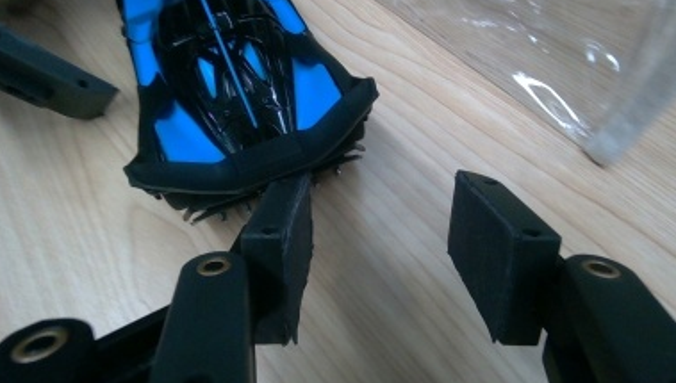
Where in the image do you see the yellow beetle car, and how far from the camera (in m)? not in this picture
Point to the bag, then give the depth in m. column 539, row 32, 0.17 metres
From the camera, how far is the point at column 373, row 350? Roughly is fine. 0.11 metres
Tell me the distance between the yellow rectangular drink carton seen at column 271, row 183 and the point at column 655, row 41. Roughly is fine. not in this picture
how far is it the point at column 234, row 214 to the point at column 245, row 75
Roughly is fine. 0.05 metres
